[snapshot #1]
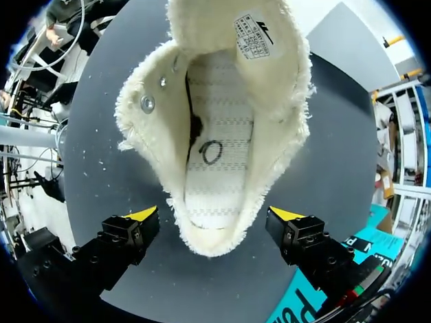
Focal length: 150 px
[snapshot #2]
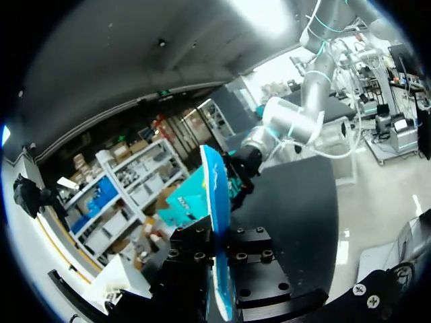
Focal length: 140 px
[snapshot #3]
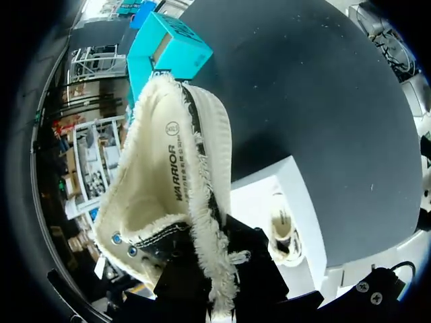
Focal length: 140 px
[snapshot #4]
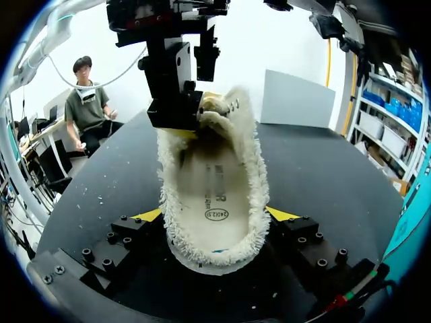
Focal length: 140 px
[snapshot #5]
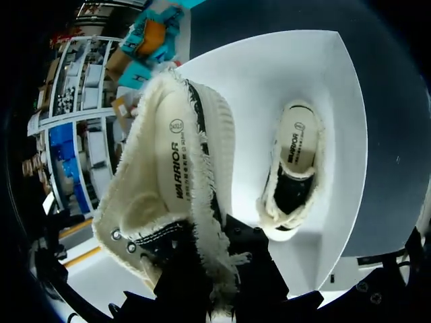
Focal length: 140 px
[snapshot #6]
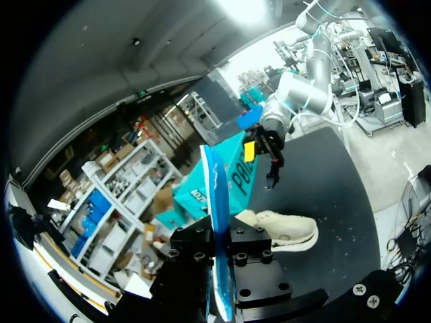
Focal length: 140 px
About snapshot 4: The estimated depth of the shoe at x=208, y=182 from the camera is 13 centimeters.
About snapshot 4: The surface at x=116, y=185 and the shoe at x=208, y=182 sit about 12 centimeters from each other.
